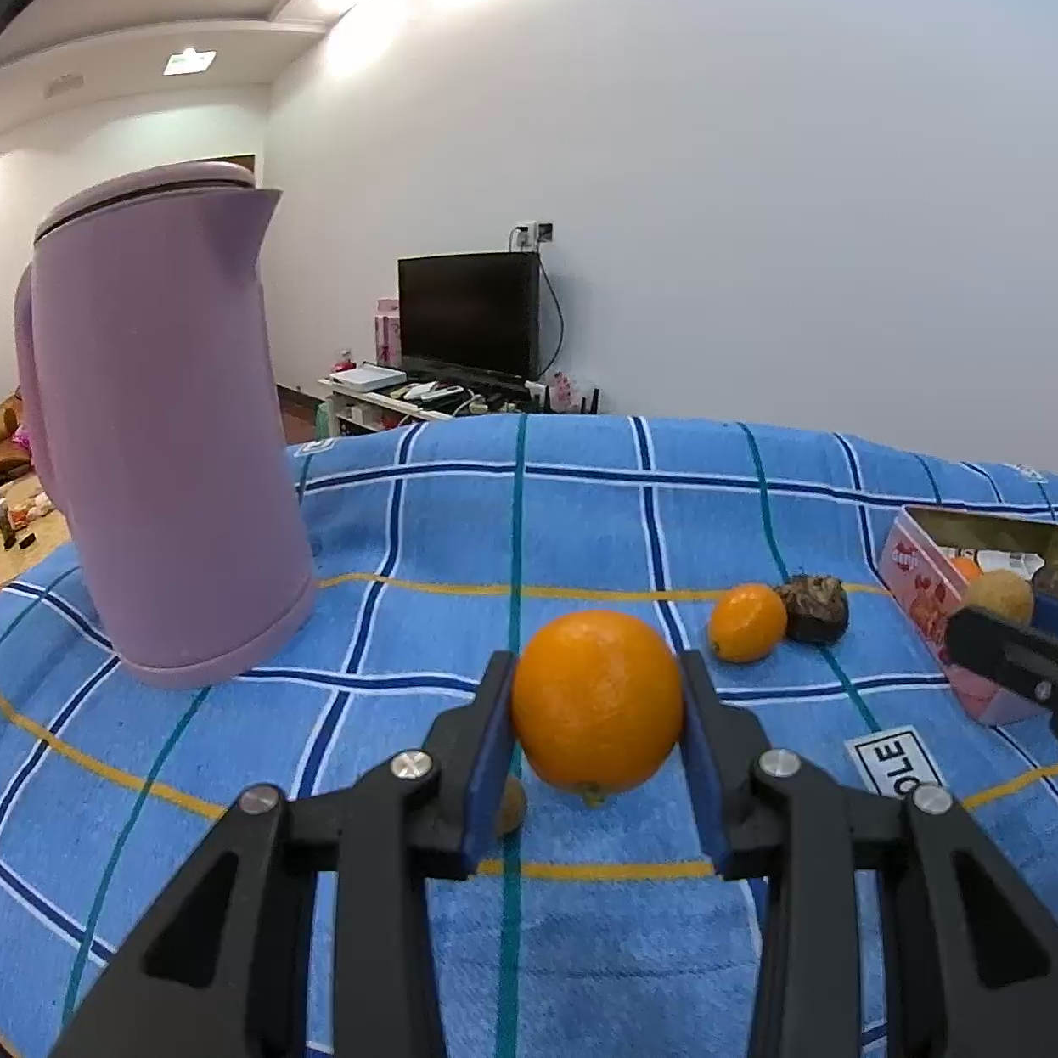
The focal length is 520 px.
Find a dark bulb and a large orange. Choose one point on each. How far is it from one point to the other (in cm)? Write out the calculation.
Dark bulb: at (817, 606), depth ~ 24.7 cm
Large orange: at (596, 700), depth ~ 9.2 cm
Gap across the image ~ 11.3 cm
Depth gap = 24.7 - 9.2 = 15.5 cm
Distance = sqrt(gap across the image**2 + depth gap**2) = sqrt(11.3**2 + 15.5**2) = 19.2 cm
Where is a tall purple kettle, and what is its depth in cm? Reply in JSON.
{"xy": [161, 490], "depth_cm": 15.8}
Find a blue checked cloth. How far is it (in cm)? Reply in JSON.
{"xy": [408, 549], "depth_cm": 29.4}
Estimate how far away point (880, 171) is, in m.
0.93
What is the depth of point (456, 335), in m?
1.81
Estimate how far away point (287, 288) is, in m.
2.85
